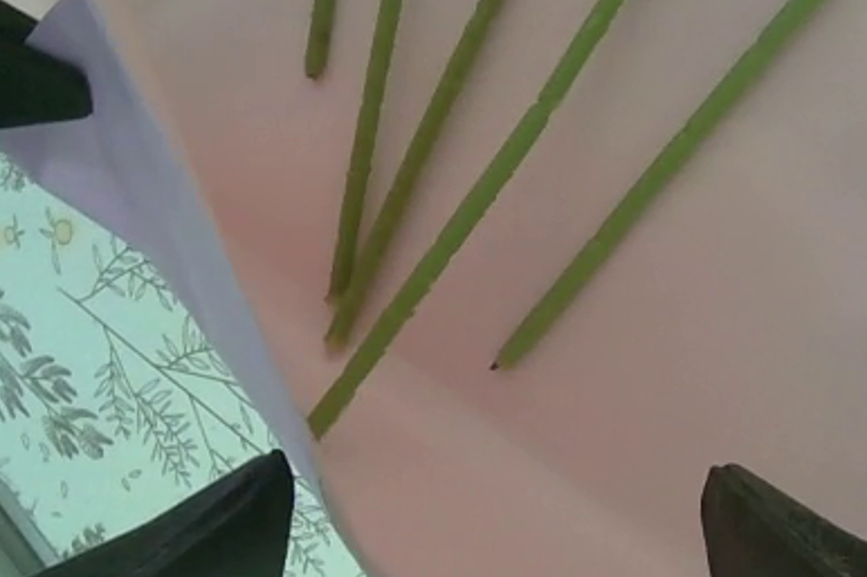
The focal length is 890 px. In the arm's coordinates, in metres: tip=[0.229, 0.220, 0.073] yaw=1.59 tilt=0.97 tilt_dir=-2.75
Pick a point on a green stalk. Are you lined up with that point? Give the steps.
Green stalk: at (403, 297)
Spot straight below the gripper: (621, 452)
Error right in the picture: about -0.058 m
Error up in the picture: about 0.037 m
Picture right, in the arm's axes = (cos(yaw), sin(yaw)) = (cos(1.59), sin(1.59)) = (-0.019, 1.000)
Picture up, in the arm's axes = (-sin(yaw), cos(yaw)) = (-1.000, -0.019)
Move = error right * picture right + error up * picture up = -0.058 * (-0.019, 1.000) + 0.037 * (-1.000, -0.019) = (-0.036, -0.059) m
Goal = tip + move = (0.229, 0.220) + (-0.036, -0.059) = (0.193, 0.161) m
Length of the move = sqrt((-0.036)^2 + (-0.059)^2) = 0.069 m
Lined up (within 0.02 m)? 0.069 >= 0.02, so no
